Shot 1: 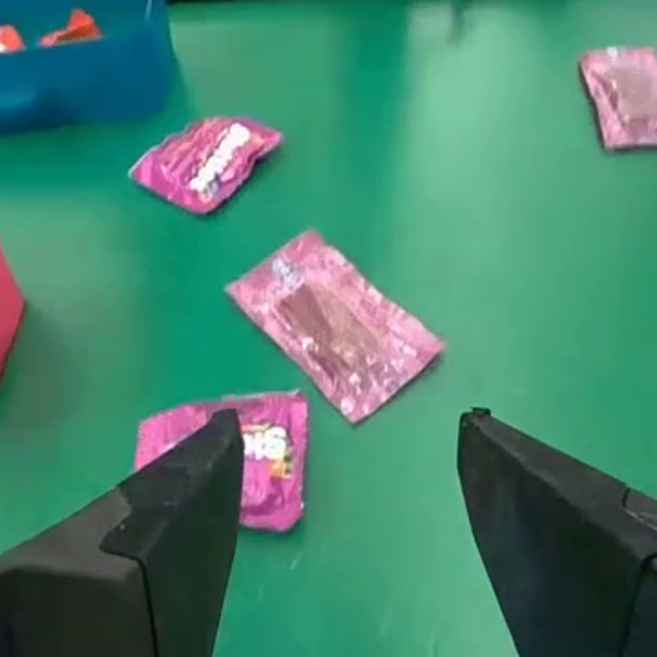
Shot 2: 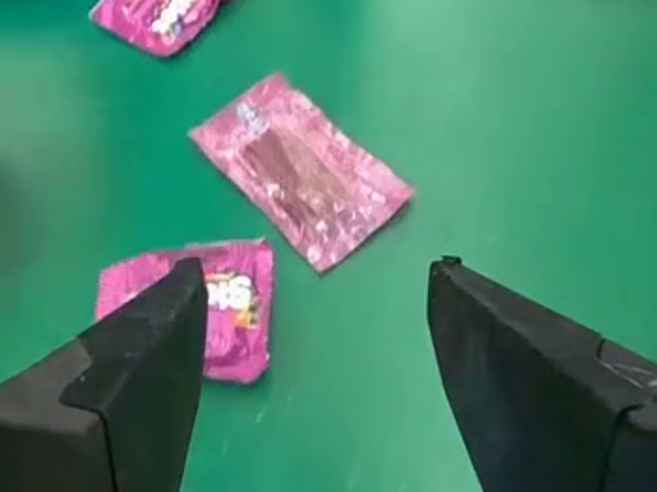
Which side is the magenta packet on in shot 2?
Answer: left
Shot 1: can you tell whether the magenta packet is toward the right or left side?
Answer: left
